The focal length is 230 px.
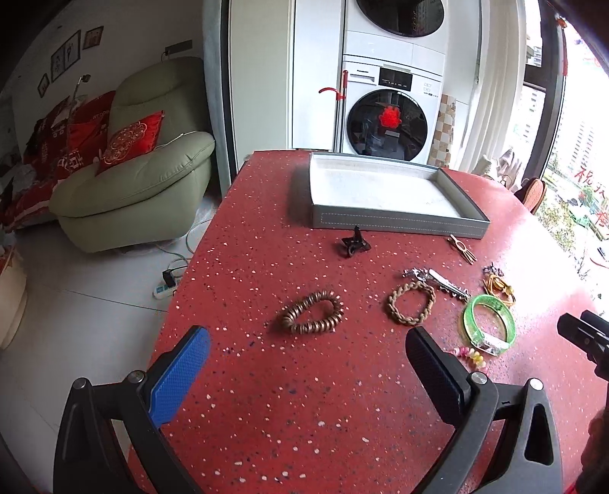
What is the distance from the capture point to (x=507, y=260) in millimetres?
282

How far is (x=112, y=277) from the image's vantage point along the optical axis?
91.3 cm

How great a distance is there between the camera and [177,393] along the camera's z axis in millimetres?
71

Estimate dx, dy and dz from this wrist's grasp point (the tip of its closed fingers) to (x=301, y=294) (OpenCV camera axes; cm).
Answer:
(-0.6, 0.0, 10.6)

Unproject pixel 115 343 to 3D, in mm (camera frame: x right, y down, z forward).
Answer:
(-796, 348, 683)

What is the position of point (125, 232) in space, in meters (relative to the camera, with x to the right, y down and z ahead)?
(-0.851, -0.129, 0.855)

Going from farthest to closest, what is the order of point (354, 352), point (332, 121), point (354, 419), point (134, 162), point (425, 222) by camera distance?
point (332, 121), point (134, 162), point (425, 222), point (354, 352), point (354, 419)

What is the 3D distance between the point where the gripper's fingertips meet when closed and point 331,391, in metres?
0.081

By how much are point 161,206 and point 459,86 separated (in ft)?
6.169

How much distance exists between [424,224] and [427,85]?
4.062 ft

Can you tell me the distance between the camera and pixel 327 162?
0.447 metres

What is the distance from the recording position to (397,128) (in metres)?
1.141

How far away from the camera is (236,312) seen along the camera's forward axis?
22.0 cm

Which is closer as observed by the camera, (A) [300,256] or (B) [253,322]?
(B) [253,322]

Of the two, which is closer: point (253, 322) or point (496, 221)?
point (253, 322)

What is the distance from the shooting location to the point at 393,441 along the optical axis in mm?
132

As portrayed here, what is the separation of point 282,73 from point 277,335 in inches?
40.35

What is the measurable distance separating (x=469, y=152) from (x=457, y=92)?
479mm

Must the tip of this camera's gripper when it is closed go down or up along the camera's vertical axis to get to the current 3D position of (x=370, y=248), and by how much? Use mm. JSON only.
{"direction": "up", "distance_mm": 49}

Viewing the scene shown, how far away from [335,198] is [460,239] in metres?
0.213

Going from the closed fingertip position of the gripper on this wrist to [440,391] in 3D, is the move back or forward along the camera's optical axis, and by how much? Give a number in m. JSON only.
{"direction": "back", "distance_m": 0.063}

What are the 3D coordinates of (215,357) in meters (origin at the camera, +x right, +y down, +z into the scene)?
(-0.081, 0.086, 0.184)

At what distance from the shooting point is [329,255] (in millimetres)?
277

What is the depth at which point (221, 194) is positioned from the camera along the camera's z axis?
4.351ft

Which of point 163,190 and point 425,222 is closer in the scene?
point 425,222

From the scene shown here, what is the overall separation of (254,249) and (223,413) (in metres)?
0.191

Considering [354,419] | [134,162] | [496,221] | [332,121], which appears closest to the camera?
[354,419]
